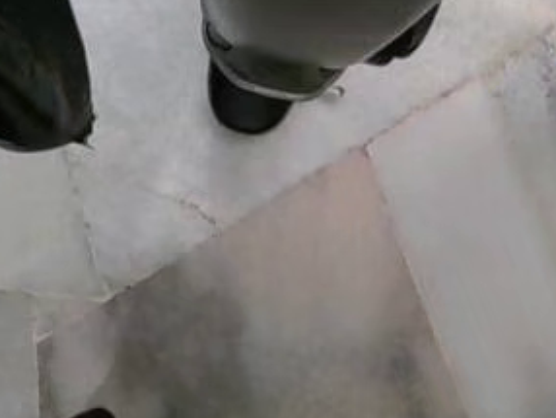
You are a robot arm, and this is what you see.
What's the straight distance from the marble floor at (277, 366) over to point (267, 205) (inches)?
Straight line: 5.1 in.

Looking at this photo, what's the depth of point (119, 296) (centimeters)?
About 61.7 cm.

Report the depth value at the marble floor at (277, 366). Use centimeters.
About 62.2 cm from the camera.

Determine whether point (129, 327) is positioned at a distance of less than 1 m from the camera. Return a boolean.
true

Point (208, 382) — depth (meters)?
About 0.619 m from the camera.

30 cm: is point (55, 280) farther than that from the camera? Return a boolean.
true

